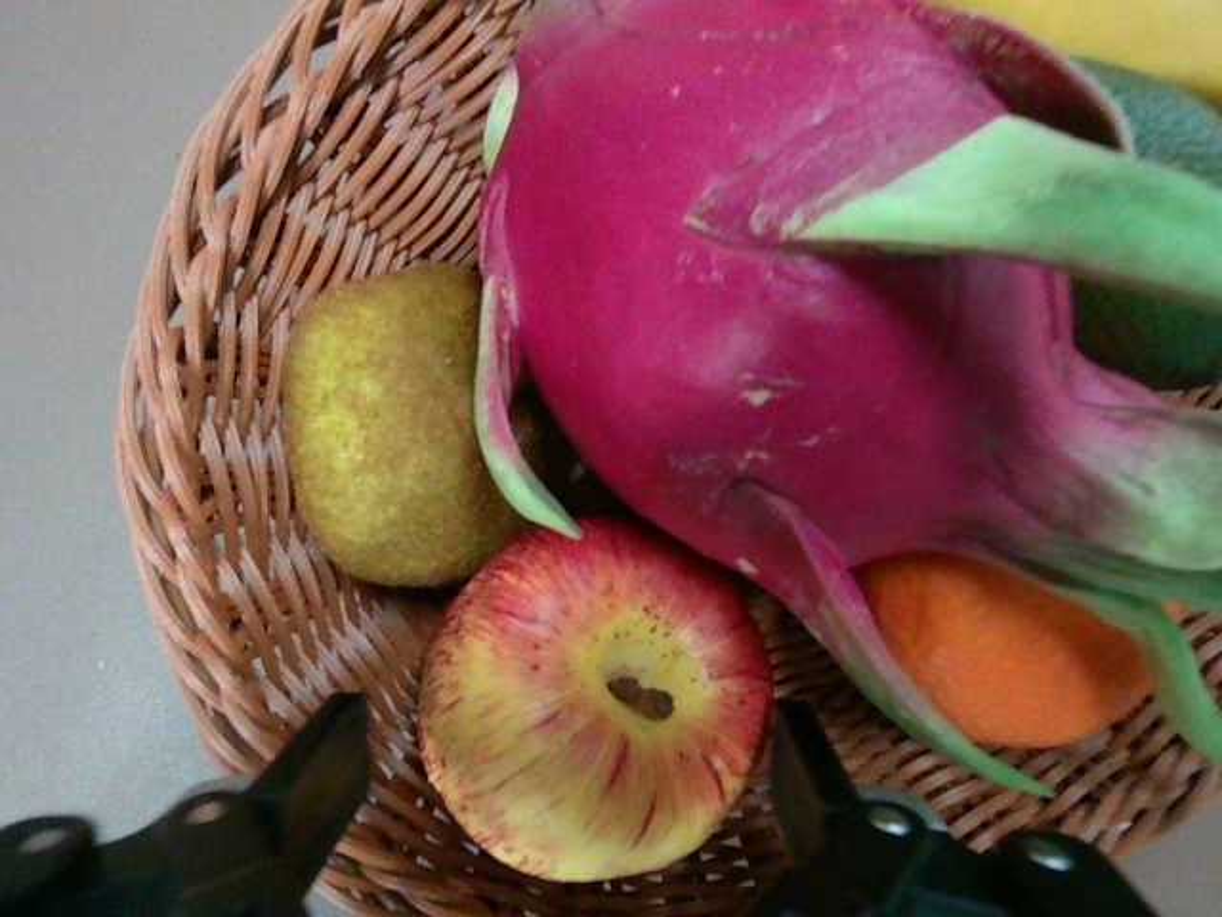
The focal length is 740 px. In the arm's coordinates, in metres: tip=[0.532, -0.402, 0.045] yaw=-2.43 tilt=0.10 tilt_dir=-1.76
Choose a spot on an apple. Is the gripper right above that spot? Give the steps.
Apple: at (566, 767)
Where the gripper would land: (570, 746)
Error right in the image ~ -0.001 m
Error up in the image ~ 0.011 m (measured in the arm's xy plane; from this camera angle, the point appears below the landing spot)
Image right, in the arm's axes = (cos(yaw), sin(yaw)) = (cos(-2.43), sin(-2.43)) = (-0.757, -0.653)
Image up, in the arm's axes = (-sin(yaw), cos(yaw)) = (0.653, -0.757)
Move = error right * image right + error up * image up = -0.001 * (-0.757, -0.653) + 0.011 * (0.653, -0.757) = (0.008, -0.008) m
Goal = tip + move = (0.532, -0.402) + (0.008, -0.008) = (0.540, -0.410) m
Distance to move = sqrt(0.008**2 + (-0.008)**2) = 0.011 m
Lined up (within 0.02 m)? 0.011 < 0.02, so yes
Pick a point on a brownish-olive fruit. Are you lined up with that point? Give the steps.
Brownish-olive fruit: at (394, 423)
Where the gripper would land: (570, 746)
Error right in the image ~ -0.032 m
Error up in the image ~ 0.072 m
Image right, in the arm's axes = (cos(yaw), sin(yaw)) = (cos(-2.43), sin(-2.43)) = (-0.757, -0.653)
Image up, in the arm's axes = (-sin(yaw), cos(yaw)) = (0.653, -0.757)
Move = error right * image right + error up * image up = -0.032 * (-0.757, -0.653) + 0.072 * (0.653, -0.757) = (0.071, -0.034) m
Goal = tip + move = (0.532, -0.402) + (0.071, -0.034) = (0.603, -0.436) m
Distance to move = sqrt(0.071**2 + (-0.034)**2) = 0.079 m
Lined up (within 0.02 m)? 0.079 >= 0.02, so no
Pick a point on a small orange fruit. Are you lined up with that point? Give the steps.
Small orange fruit: at (993, 640)
Where the gripper would land: (570, 746)
Error right in the image ~ 0.082 m
Error up in the image ~ 0.027 m
Image right, in the arm's axes = (cos(yaw), sin(yaw)) = (cos(-2.43), sin(-2.43)) = (-0.757, -0.653)
Image up, in the arm's axes = (-sin(yaw), cos(yaw)) = (0.653, -0.757)
Move = error right * image right + error up * image up = 0.082 * (-0.757, -0.653) + 0.027 * (0.653, -0.757) = (-0.044, -0.074) m
Goal = tip + move = (0.532, -0.402) + (-0.044, -0.074) = (0.488, -0.476) m
Distance to move = sqrt((-0.044)**2 + (-0.074)**2) = 0.086 m
Lined up (within 0.02 m)? 0.086 >= 0.02, so no
